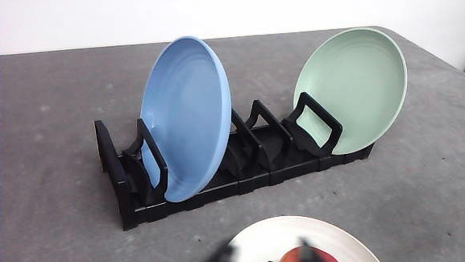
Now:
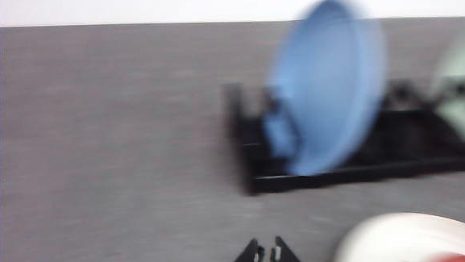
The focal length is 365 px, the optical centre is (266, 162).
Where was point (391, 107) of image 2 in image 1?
[254, 124]
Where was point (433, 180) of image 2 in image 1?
[290, 184]
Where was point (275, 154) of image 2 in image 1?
[148, 184]
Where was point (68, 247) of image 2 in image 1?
out of view
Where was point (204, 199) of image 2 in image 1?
[80, 240]
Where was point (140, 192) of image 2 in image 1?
[10, 244]
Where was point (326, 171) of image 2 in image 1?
[198, 193]
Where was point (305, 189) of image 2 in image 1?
[182, 211]
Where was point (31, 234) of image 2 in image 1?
out of view
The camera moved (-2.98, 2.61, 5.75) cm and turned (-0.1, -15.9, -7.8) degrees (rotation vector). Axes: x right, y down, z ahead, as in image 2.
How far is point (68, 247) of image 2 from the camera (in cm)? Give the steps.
Same point in image 1: out of view, so can't triangulate
Depth by eye ≈ 35.8 cm
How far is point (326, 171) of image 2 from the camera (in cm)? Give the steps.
Same point in image 1: (198, 193)
Lens distortion: small
With the camera's turn undone = (198, 193) rotated by (0.1, 15.9, 7.8) degrees = (296, 189)
Shift in x = 296 − 326 = -30 px
Pixels from centre = 296 − 266 = 30 px
Depth = (focal length × move right − pixels from centre × move ahead) / shift = (365 × (-2.98) − 30 × 5.75) / (-30) = (-1087.7 − 172.5) / (-30) = -1260.2 / (-30) = 42.0 cm
